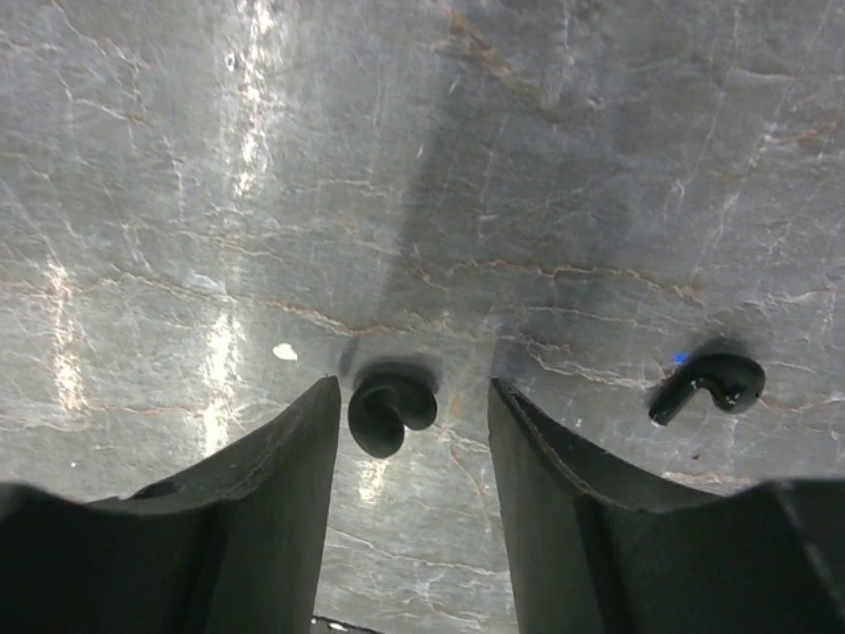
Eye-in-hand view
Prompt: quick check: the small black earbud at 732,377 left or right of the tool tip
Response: right

